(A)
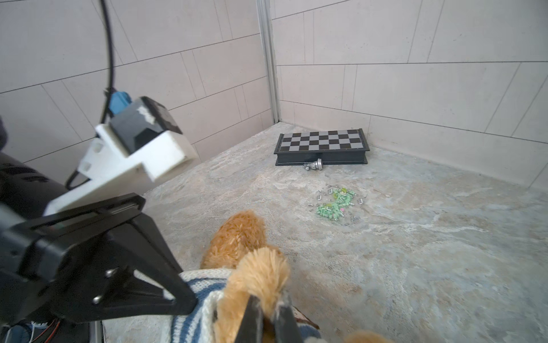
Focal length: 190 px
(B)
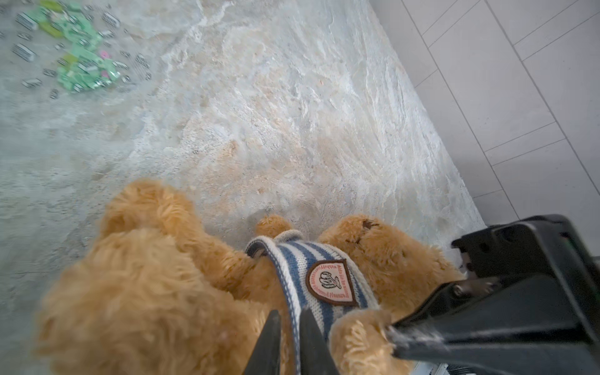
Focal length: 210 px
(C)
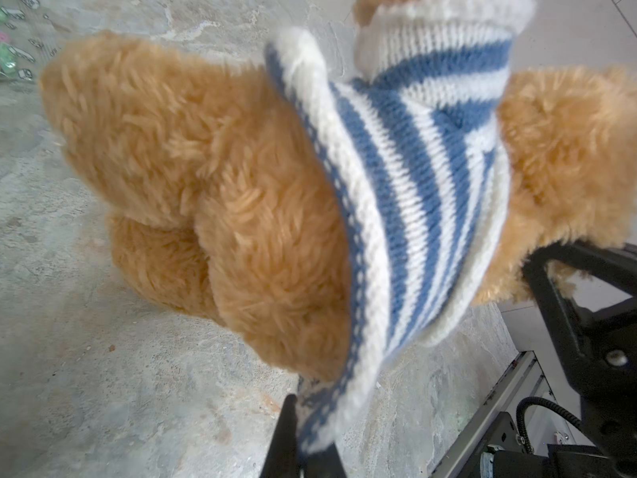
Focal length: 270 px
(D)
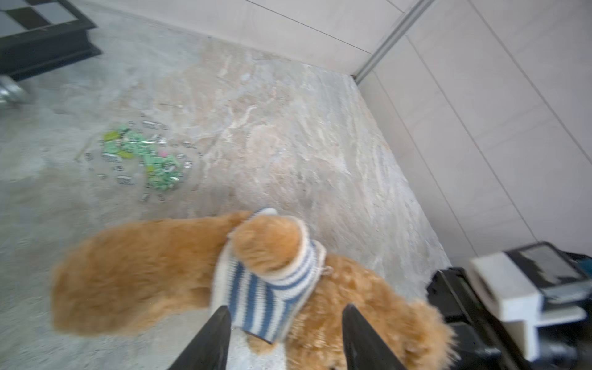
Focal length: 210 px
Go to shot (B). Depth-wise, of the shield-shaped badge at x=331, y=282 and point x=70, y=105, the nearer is the shield-shaped badge at x=331, y=282.
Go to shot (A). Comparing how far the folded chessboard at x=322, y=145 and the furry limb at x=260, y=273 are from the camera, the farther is the folded chessboard.
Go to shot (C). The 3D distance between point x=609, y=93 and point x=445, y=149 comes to nine centimetres.
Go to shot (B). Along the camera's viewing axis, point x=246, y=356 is eleven centimetres out.
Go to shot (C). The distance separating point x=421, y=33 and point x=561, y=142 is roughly eight centimetres.
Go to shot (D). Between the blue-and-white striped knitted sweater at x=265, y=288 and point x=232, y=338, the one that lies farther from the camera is point x=232, y=338.
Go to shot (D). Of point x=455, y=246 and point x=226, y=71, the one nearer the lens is point x=226, y=71.
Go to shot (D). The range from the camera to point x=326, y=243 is thirty-eight centimetres.
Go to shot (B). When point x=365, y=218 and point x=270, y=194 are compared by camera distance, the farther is point x=270, y=194.
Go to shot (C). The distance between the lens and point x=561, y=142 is eleven centimetres.
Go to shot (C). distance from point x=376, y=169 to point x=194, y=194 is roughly five centimetres
